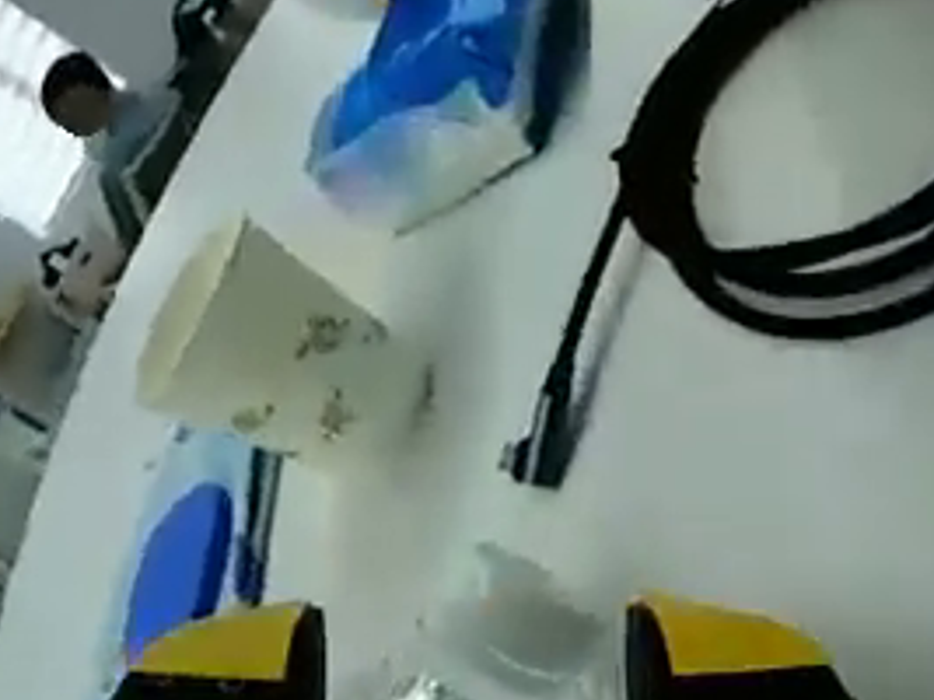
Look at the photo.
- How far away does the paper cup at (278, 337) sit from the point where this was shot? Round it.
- approx. 21 centimetres
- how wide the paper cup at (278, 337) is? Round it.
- approx. 6 centimetres
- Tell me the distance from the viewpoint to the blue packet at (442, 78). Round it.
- approx. 28 centimetres
